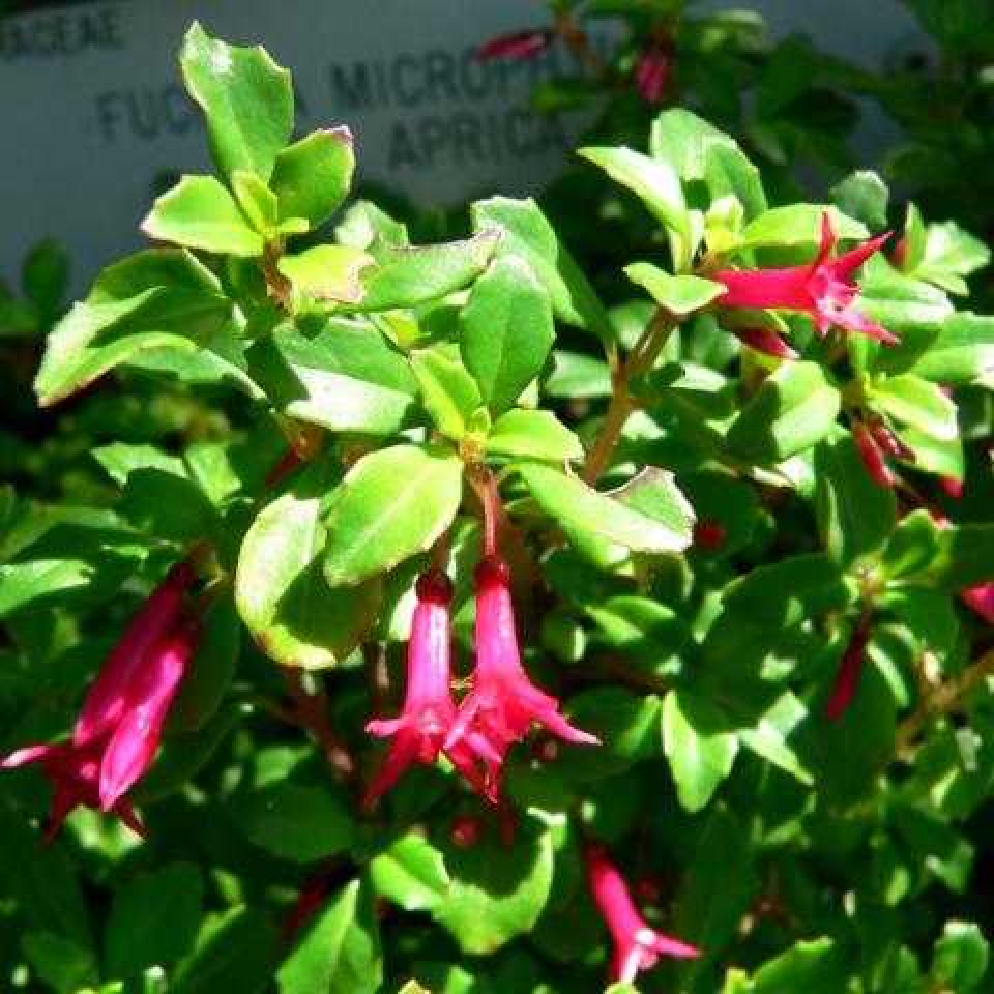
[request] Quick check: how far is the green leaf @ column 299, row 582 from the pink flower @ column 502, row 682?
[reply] 2.0 centimeters
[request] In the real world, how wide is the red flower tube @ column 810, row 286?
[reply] 1.0 centimeters
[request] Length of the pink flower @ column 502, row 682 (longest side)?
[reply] 1.8 centimeters
